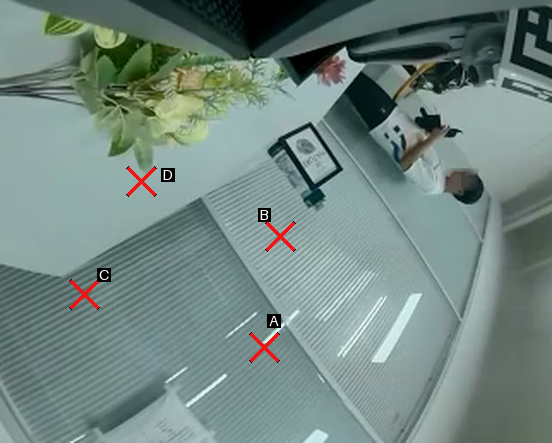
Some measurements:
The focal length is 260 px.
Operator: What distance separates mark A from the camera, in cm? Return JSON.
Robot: {"value_cm": 105.4}
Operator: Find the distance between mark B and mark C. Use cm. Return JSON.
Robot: {"value_cm": 87.1}
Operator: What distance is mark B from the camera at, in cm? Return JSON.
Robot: {"value_cm": 126.3}
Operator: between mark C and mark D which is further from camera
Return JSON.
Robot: {"value": "mark C"}
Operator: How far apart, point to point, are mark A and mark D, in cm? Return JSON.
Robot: {"value_cm": 87.6}
